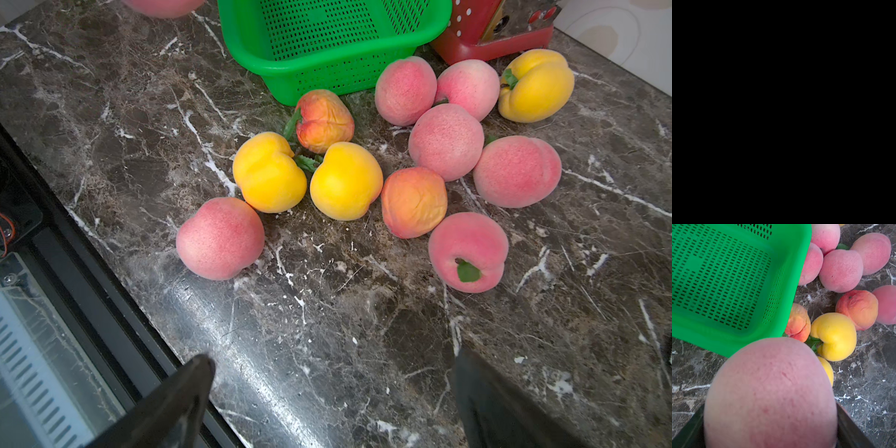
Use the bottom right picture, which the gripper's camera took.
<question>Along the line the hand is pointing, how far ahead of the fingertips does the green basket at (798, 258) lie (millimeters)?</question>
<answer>190 mm</answer>
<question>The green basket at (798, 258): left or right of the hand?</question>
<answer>right</answer>
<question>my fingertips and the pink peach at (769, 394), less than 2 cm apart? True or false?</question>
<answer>false</answer>
